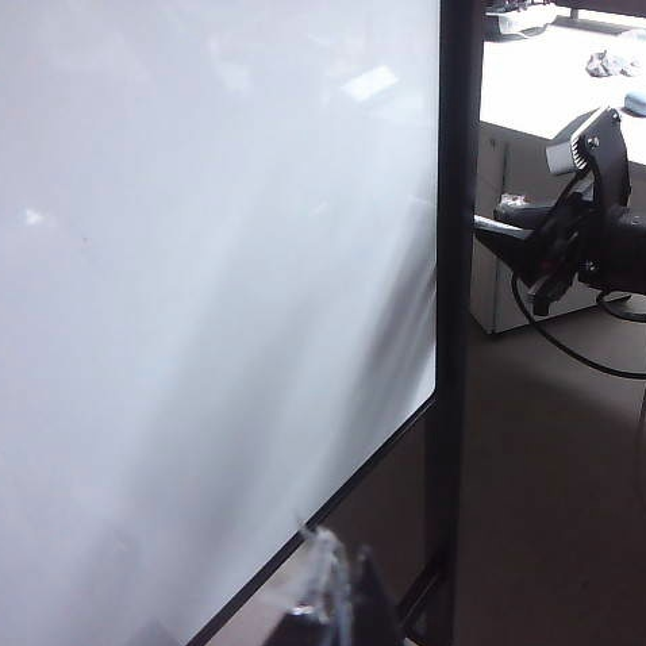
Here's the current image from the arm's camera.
Question: Can you confirm the jaws are lined up with the whiteboard at (200, 176) to within 2 inches?
A: Yes
B: No
Answer: B

Question: what's the forward distance to the whiteboard at (200, 176) from the fingertips along the approach axis
A: 38 inches
B: 19 inches
C: 9 inches
Answer: C

